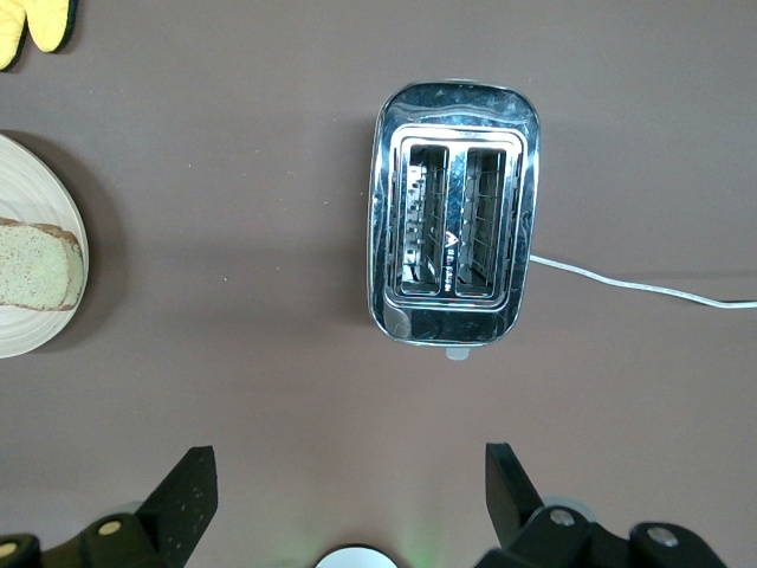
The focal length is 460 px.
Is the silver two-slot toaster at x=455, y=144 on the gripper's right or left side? right
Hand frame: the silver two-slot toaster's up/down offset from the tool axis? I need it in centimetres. 15.7 up
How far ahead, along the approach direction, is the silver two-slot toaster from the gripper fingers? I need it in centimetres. 26.9
